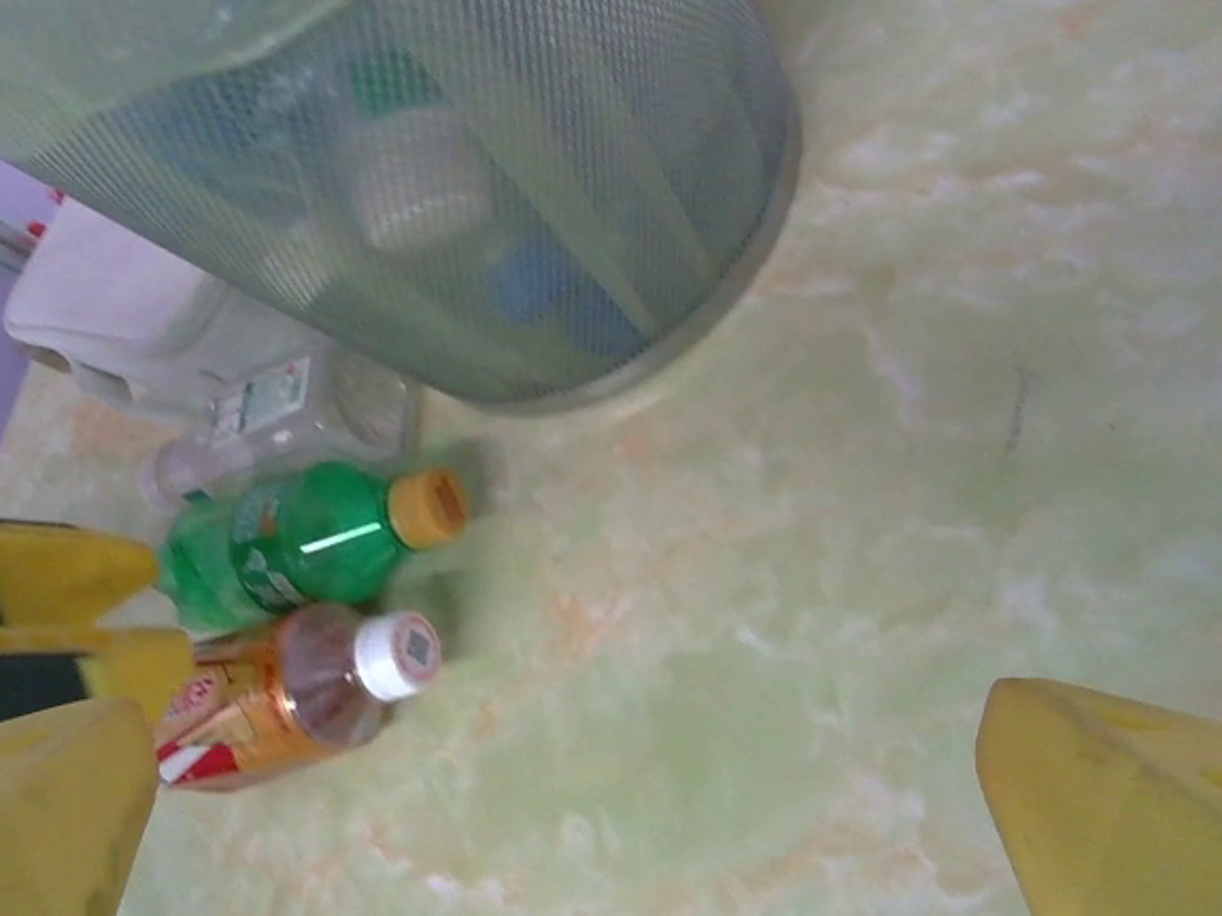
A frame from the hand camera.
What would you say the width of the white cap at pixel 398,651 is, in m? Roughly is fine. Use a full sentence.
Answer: From the image, the width of the white cap at pixel 398,651 is estimated at 0.03 m.
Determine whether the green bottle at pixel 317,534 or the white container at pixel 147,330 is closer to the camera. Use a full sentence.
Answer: Looking at the green bottle at pixel 317,534 and the white container at pixel 147,330, what sits nearer the lens is the green bottle.
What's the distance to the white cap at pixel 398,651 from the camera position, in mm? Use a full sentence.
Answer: From the viewpoint of this photo, the white cap at pixel 398,651 is 296 mm away.
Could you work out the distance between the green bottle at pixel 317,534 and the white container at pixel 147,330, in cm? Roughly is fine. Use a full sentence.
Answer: The segment joining the green bottle at pixel 317,534 and the white container at pixel 147,330 has a length of 15 cm.
